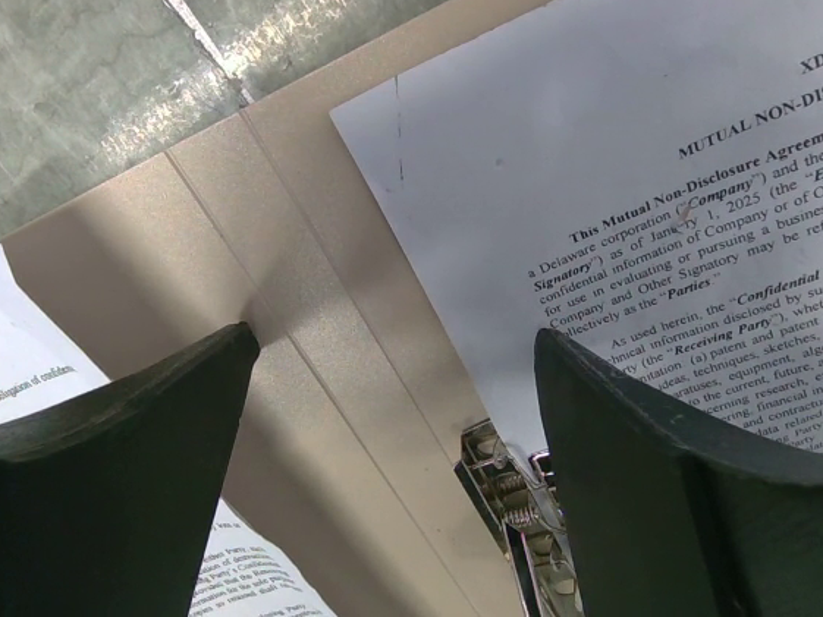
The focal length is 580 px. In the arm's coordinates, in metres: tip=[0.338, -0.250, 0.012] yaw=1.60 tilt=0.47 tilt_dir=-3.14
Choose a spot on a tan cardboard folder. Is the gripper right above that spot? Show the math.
Tan cardboard folder: at (254, 222)
Where the gripper would land: (390, 334)
Gap right in the image ≈ -0.033 m
Gap up in the image ≈ 0.031 m
Image right, in the arm's axes = (cos(yaw), sin(yaw)) = (cos(1.60), sin(1.60)) = (-0.029, 1.000)
Image up, in the arm's axes = (-sin(yaw), cos(yaw)) = (-1.000, -0.029)
Move = gap right · image right + gap up · image up = -0.033 · (-0.029, 1.000) + 0.031 · (-1.000, -0.029) = (-0.030, -0.034) m
New position = tip + move = (0.338, -0.250) + (-0.030, -0.034) = (0.308, -0.284) m
Length of the move = √((-0.030)² + (-0.034)²) = 0.045 m
Lined up (within 0.02 m)? 0.045 ≥ 0.02, so no
